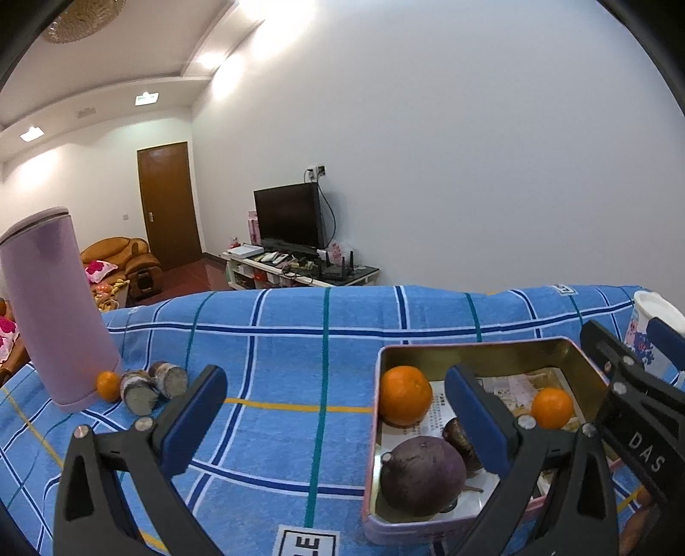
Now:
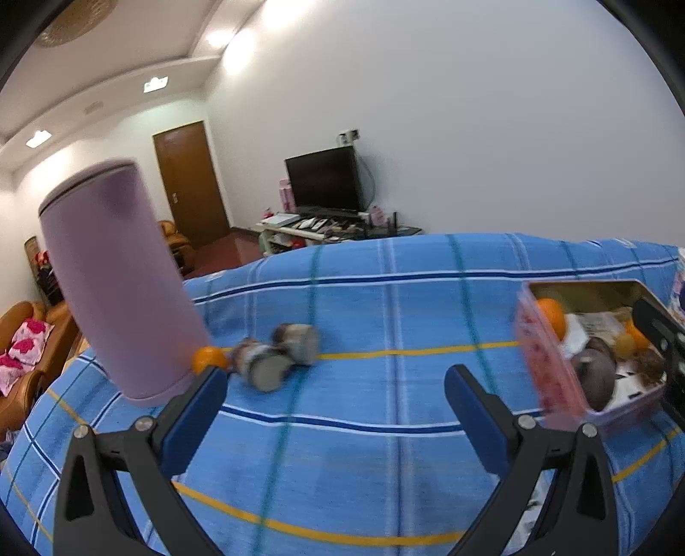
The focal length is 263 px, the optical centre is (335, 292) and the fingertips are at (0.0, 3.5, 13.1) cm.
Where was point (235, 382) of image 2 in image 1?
[122, 404]
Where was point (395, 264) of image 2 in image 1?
[263, 317]
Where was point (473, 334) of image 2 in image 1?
[323, 395]
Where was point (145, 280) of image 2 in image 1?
[66, 311]
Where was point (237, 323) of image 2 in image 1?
[140, 355]
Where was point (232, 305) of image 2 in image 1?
[139, 338]
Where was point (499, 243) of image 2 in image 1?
[381, 298]
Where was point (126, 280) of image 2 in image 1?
[52, 310]
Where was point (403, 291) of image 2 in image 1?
[264, 344]
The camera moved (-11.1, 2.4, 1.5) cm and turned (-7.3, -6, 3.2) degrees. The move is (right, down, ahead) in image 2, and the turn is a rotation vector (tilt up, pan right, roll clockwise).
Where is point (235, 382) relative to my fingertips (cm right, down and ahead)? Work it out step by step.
In image 1: (122, 404)
Lens distortion: too large to triangulate
Estimated depth: about 21.8 cm
Right of the camera: about -9.1 cm
Down from the camera: about 8.2 cm
Offset = (right, down, depth) - fingertips = (-9.1, 8.2, 21.8) - (0.0, 3.5, 13.1) = (-9.1, 4.7, 8.7) cm
Would the fingertips close on that exact spot? no
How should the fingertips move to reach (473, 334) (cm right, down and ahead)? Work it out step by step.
In image 1: (323, 395)
Lens distortion: too large to triangulate
Estimated depth: about 21.7 cm
Right of the camera: about 12.9 cm
Down from the camera: about 3.9 cm
Offset = (right, down, depth) - fingertips = (12.9, 3.9, 21.7) - (0.0, 3.5, 13.1) = (12.9, 0.4, 8.6) cm
Would the fingertips close on that exact spot? no
